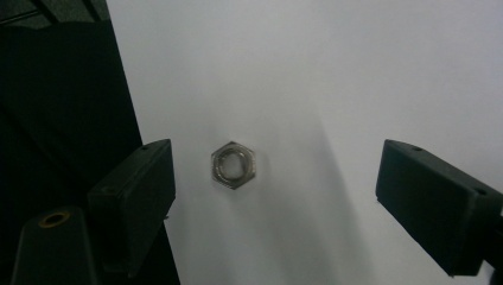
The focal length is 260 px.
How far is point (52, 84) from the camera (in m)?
0.230
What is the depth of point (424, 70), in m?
0.134
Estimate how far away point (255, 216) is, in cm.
13.2
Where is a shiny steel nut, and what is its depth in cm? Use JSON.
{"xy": [235, 151], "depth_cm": 12.3}
